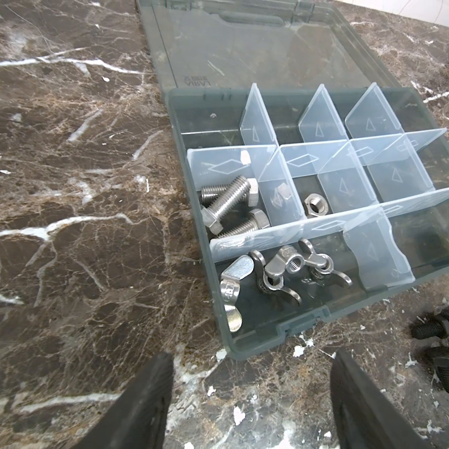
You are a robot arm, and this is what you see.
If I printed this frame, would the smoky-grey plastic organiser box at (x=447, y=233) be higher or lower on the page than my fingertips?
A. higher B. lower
A. higher
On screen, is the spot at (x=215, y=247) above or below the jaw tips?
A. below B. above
B. above
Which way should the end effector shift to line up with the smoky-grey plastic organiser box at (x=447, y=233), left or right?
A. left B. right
B. right
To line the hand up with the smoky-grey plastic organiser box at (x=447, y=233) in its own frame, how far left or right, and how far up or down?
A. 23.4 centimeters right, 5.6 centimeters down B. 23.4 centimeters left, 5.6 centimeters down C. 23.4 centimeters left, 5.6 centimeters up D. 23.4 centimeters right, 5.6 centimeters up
A. 23.4 centimeters right, 5.6 centimeters down
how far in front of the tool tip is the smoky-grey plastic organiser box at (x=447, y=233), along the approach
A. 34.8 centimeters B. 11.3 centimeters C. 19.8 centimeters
C. 19.8 centimeters
